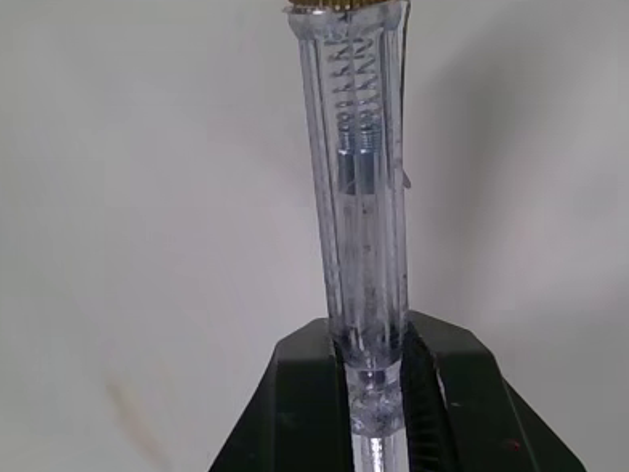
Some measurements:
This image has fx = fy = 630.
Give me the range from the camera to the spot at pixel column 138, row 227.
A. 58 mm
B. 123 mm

B

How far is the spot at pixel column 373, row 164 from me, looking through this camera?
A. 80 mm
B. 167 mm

A

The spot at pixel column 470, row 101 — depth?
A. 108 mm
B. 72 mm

A

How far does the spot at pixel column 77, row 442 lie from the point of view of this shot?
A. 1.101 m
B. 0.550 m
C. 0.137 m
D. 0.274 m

C

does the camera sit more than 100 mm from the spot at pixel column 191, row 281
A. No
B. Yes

B

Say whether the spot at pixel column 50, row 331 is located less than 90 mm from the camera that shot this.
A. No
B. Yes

A

